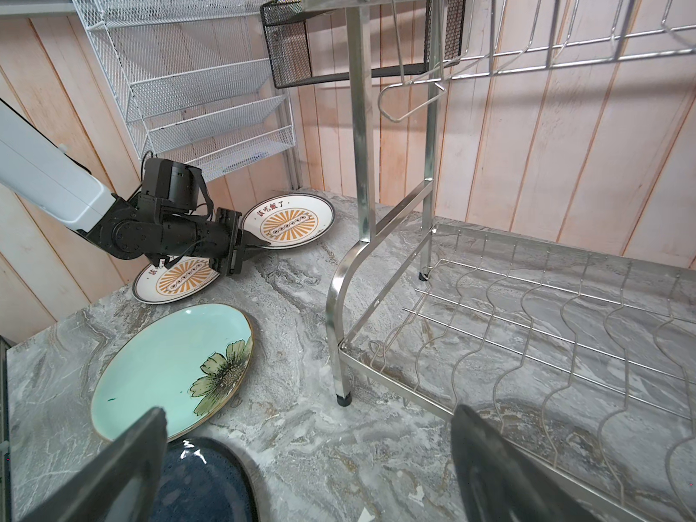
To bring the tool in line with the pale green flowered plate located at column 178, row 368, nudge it left.
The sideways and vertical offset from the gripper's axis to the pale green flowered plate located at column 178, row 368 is 0.16 meters left and 0.21 meters down.
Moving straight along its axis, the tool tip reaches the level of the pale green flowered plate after 0.22 meters.
